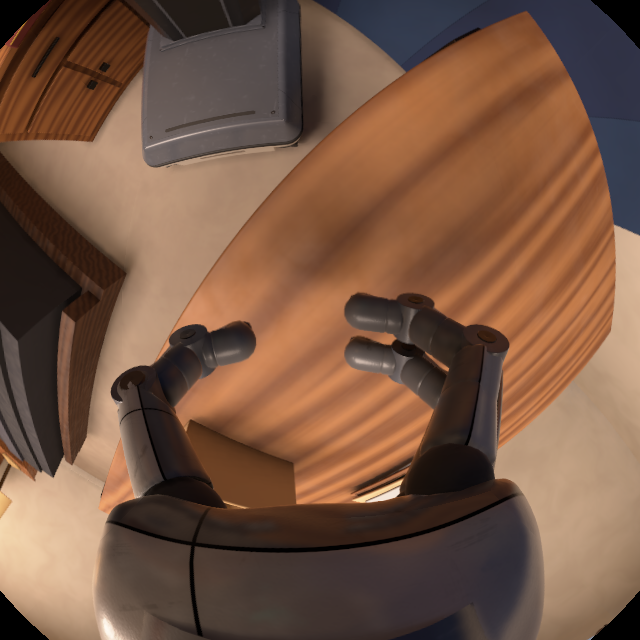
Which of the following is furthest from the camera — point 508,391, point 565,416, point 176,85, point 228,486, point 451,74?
point 565,416

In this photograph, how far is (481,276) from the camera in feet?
0.540

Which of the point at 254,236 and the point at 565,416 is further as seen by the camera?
the point at 565,416

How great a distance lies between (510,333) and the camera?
7.87 inches

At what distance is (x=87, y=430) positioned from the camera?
1.366 meters

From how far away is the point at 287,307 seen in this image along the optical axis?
0.527 feet

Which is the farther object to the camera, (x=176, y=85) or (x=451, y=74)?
(x=176, y=85)

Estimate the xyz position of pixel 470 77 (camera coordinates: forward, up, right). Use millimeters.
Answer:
(89, 159, 99)

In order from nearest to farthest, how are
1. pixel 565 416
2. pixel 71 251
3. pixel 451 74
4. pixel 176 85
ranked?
pixel 451 74
pixel 176 85
pixel 71 251
pixel 565 416

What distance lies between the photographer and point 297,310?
162 millimetres

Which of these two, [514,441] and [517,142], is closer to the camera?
[517,142]

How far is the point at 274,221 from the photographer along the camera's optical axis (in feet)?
0.435

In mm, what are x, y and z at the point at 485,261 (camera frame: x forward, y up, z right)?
(159, 44, 125)

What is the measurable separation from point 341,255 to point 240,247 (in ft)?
0.196

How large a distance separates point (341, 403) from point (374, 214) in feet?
0.510

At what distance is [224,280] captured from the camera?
0.146 meters

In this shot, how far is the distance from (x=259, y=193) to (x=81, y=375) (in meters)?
1.146

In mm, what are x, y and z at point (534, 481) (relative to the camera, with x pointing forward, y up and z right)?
(1422, -1536, 2041)

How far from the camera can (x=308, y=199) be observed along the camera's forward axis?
0.422 ft

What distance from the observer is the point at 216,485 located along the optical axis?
6.83 inches

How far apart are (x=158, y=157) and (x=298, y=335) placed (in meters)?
0.719

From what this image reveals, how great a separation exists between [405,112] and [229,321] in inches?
6.78

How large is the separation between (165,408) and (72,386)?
1259mm
